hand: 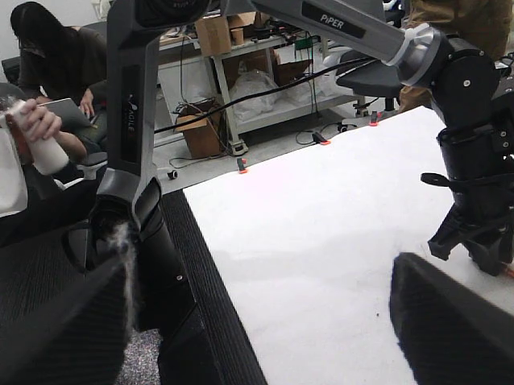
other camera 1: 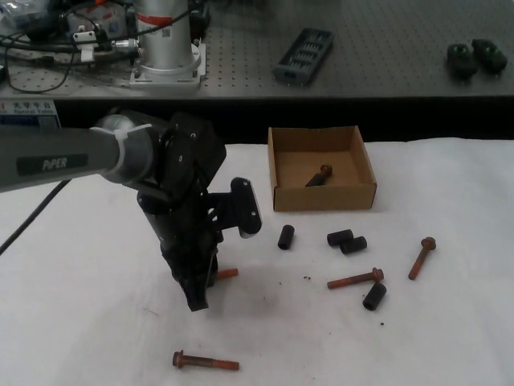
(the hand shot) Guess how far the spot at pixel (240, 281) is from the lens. approximately 57 cm
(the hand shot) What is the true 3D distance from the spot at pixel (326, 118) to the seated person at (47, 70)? approximately 194 cm
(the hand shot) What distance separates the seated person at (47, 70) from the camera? approximately 208 cm
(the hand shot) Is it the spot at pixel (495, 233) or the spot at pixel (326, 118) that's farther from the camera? the spot at pixel (326, 118)
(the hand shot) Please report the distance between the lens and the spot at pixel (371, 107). approximately 304 cm
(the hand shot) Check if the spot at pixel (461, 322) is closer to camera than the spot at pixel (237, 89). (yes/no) yes
